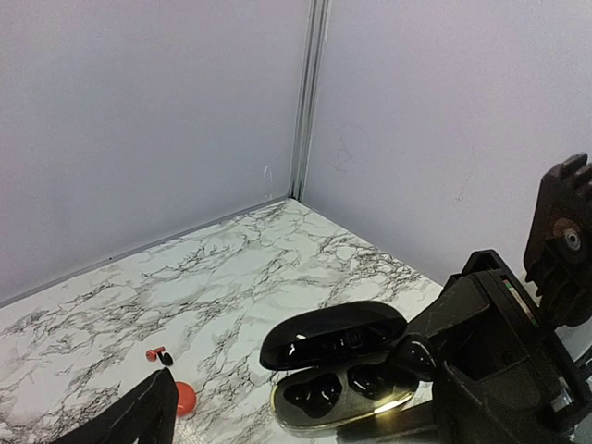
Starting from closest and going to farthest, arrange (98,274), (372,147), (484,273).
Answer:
1. (484,273)
2. (98,274)
3. (372,147)

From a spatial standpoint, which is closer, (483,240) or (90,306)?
(90,306)

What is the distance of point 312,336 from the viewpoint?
0.101 metres

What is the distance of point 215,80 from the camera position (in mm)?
592

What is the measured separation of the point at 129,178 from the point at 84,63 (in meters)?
0.245

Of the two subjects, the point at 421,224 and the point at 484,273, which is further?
the point at 421,224

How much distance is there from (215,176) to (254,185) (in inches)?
5.20

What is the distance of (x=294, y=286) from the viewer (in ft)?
1.903

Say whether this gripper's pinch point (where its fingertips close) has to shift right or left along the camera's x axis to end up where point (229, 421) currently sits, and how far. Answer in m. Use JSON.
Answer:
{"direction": "left", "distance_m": 0.094}

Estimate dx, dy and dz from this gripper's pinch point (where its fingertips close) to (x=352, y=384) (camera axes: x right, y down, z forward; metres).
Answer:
(0.017, 0.001, 0.006)

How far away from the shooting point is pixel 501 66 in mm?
442

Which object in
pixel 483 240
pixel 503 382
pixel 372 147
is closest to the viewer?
pixel 503 382

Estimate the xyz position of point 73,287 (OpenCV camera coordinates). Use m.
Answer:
(-0.442, 0.114, 0.487)

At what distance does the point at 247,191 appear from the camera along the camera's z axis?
80.2 centimetres

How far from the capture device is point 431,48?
0.527 metres

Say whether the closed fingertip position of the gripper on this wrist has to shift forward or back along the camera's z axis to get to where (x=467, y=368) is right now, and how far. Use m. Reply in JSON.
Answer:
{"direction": "forward", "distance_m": 0.032}

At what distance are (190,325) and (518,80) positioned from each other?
2.350 feet

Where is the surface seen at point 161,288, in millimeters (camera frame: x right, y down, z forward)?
(-258, 110, 529)

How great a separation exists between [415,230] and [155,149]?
1.957ft

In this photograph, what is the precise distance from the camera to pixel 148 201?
60.9 centimetres

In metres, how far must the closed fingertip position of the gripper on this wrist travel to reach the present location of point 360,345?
0.027

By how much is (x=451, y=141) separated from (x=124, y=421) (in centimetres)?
65.9

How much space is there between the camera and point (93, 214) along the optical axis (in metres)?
0.526

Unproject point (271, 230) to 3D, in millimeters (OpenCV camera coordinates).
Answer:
(-71, 5, 732)

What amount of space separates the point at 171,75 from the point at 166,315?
1.460ft

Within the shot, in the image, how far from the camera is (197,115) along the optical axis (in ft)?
1.979

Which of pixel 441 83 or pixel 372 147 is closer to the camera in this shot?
pixel 441 83
